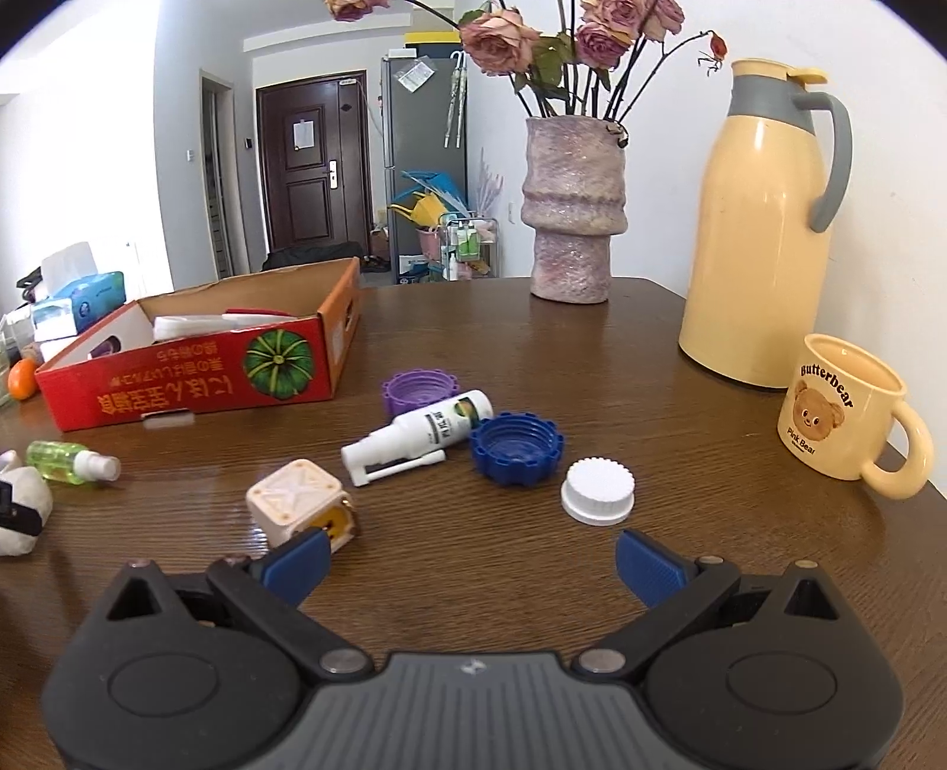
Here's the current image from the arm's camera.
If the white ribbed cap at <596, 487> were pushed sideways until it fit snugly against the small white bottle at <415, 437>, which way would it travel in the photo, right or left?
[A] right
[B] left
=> [B]
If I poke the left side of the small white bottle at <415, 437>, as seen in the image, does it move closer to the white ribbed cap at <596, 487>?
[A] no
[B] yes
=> [B]
